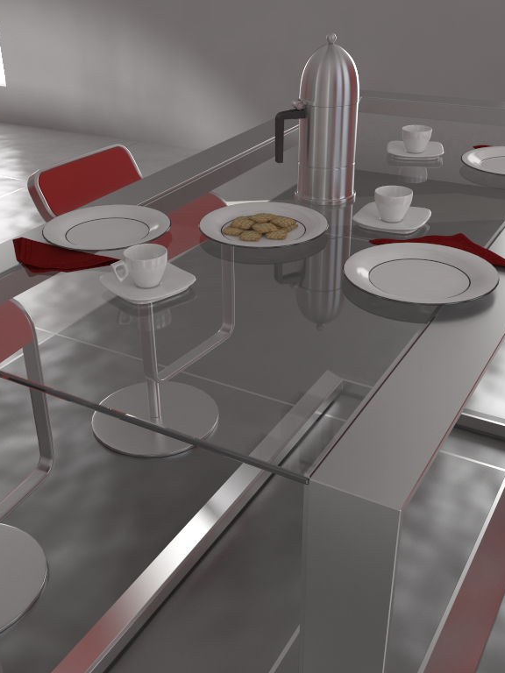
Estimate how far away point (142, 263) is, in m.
1.08
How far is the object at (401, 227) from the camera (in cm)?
131.9
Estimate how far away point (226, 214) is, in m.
1.29
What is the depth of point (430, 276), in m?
1.10
